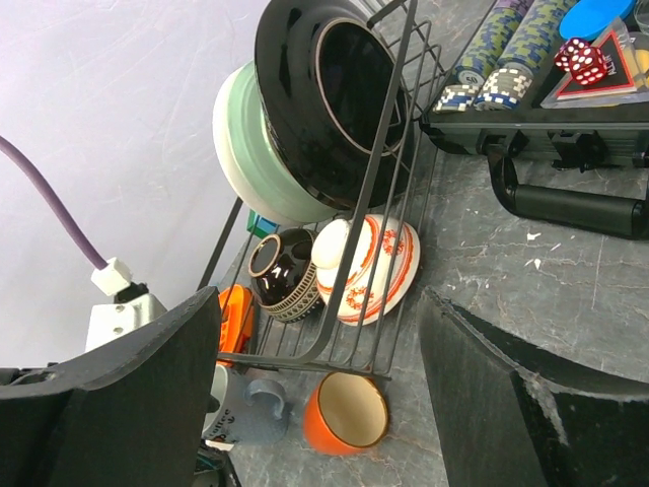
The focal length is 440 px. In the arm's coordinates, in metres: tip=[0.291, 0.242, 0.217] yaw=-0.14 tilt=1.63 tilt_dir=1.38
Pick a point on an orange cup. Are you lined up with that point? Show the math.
Orange cup: pixel (345, 426)
Going straight down, the gripper lands at: (570, 447)
Gap right in the picture ≈ -0.143 m
Gap up in the picture ≈ 0.042 m
Picture right, in the arm's axes = (cos(yaw), sin(yaw)) = (cos(-0.14), sin(-0.14)) = (0.990, -0.140)
Picture up, in the arm's axes = (-sin(yaw), cos(yaw)) = (0.140, 0.990)
Move = gap right · picture right + gap up · picture up = -0.143 · (0.990, -0.140) + 0.042 · (0.140, 0.990) = (-0.136, 0.062) m
New position = tip + move = (0.291, 0.242) + (-0.136, 0.062) = (0.155, 0.304) m
Length of the move = √((-0.136)² + 0.062²) = 0.149 m
Lined up (within 0.02 m)? 0.149 ≥ 0.02, so no
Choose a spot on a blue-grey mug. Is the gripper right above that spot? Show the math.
Blue-grey mug: pixel (248, 421)
Going straight down, the gripper lands at: (570, 447)
Gap right in the picture ≈ -0.256 m
Gap up in the picture ≈ 0.074 m
Picture right, in the arm's axes = (cos(yaw), sin(yaw)) = (cos(-0.14), sin(-0.14)) = (0.990, -0.140)
Picture up, in the arm's axes = (-sin(yaw), cos(yaw)) = (0.140, 0.990)
Move = gap right · picture right + gap up · picture up = -0.256 · (0.990, -0.140) + 0.074 · (0.140, 0.990) = (-0.243, 0.109) m
New position = tip + move = (0.291, 0.242) + (-0.243, 0.109) = (0.048, 0.351) m
Length of the move = √((-0.243)² + 0.109²) = 0.266 m
Lined up (within 0.02 m)? 0.266 ≥ 0.02, so no
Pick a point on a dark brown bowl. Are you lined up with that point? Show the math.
Dark brown bowl: pixel (323, 61)
Going straight down, the gripper lands at: (570, 447)
Gap right in the picture ≈ -0.034 m
Gap up in the picture ≈ 0.299 m
Picture right, in the arm's axes = (cos(yaw), sin(yaw)) = (cos(-0.14), sin(-0.14)) = (0.990, -0.140)
Picture up, in the arm's axes = (-sin(yaw), cos(yaw)) = (0.140, 0.990)
Move = gap right · picture right + gap up · picture up = -0.034 · (0.990, -0.140) + 0.299 · (0.140, 0.990) = (0.008, 0.301) m
New position = tip + move = (0.291, 0.242) + (0.008, 0.301) = (0.299, 0.543) m
Length of the move = √(0.008² + 0.301²) = 0.301 m
Lined up (within 0.02 m)? 0.301 ≥ 0.02, so no
